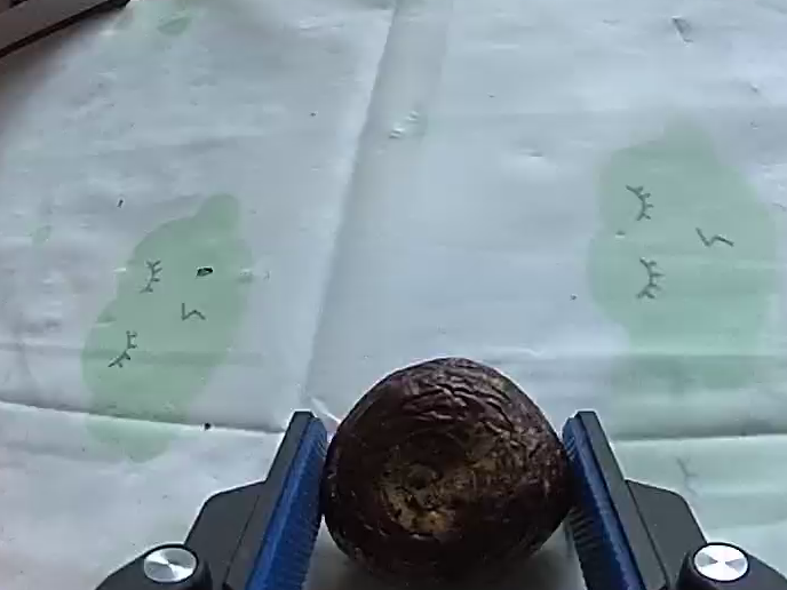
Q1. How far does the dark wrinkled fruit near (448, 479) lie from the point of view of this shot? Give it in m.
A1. 0.107

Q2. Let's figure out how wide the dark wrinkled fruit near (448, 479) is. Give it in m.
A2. 0.040

